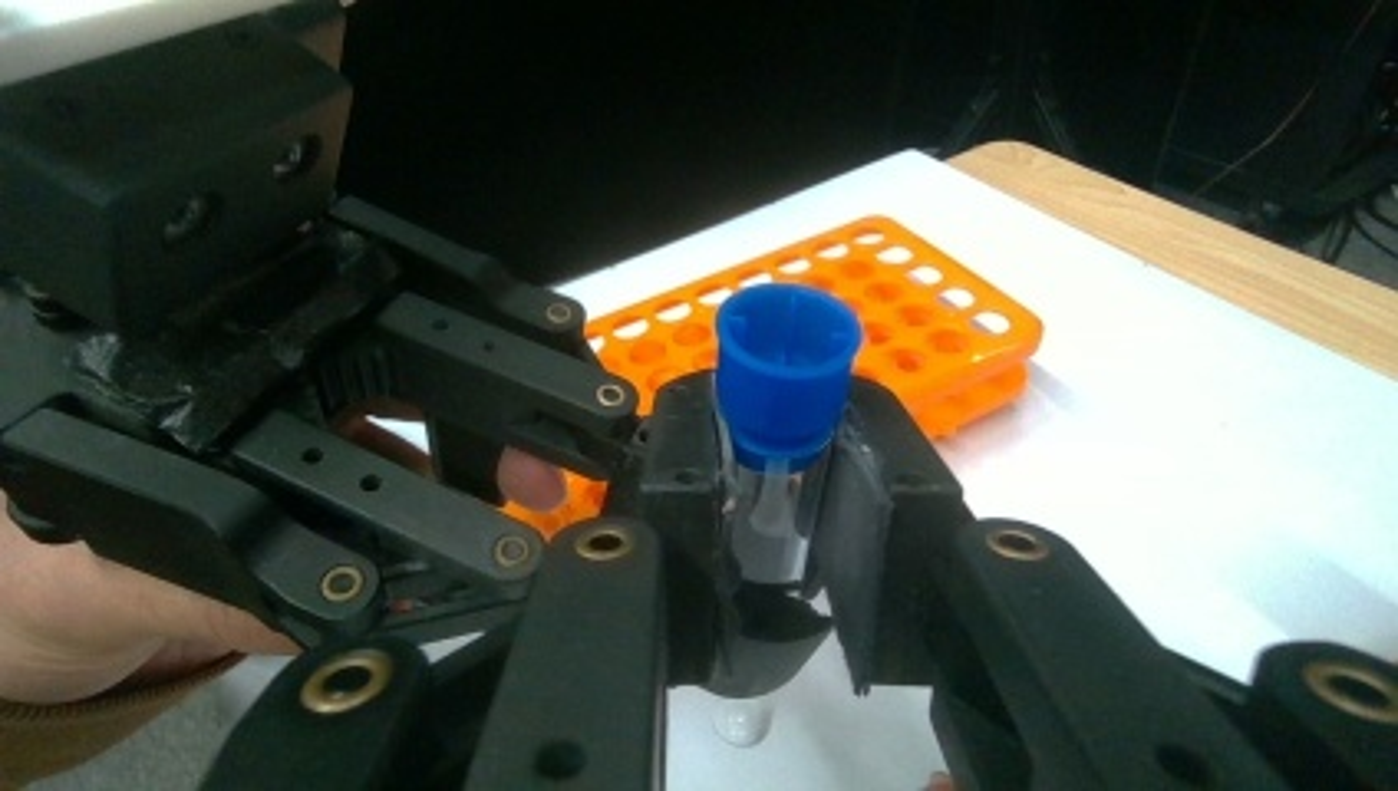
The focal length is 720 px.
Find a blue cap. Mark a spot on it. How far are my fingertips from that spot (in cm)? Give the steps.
Where the fingertips would meet: pixel (754, 436), depth ≈ 11.2 cm
Blue cap: pixel (789, 327), depth ≈ 7.0 cm
Ahead = object depth - fingertip depth = 7.0 - 11.2 = -4.2 cm
Right of the fingertips ≈ 0.0 cm
Down from the fingertips ≈ -1.3 cm
Straight-line distance = sqrt(ahead^2 + right^2 + down^2) = sqrt((-4.2)^2 + 0.0^2 + (-1.3)^2) = 4.4 cm
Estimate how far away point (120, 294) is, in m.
0.11
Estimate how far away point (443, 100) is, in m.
0.89
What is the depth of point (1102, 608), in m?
0.06
